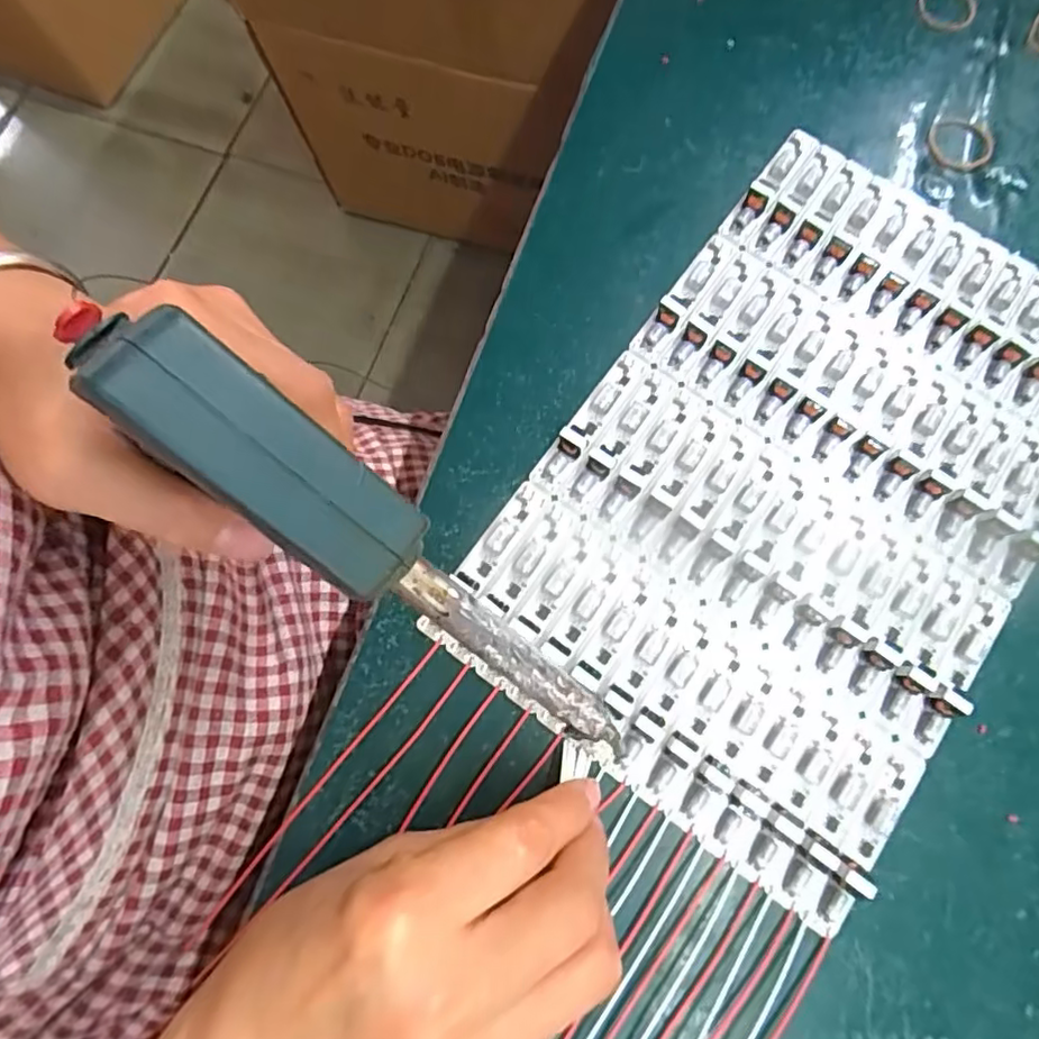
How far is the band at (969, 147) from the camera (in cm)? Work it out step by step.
Opposite edges: (925, 144), (995, 144)
True span ≈ 3.5 cm
Span in pixels = 995 − 925 = 70 px
Focal length ≈ 660 px
Distance from the camera = focal length × true span / span in pixels = 660 × 3.5 / 70 = 33.0 cm
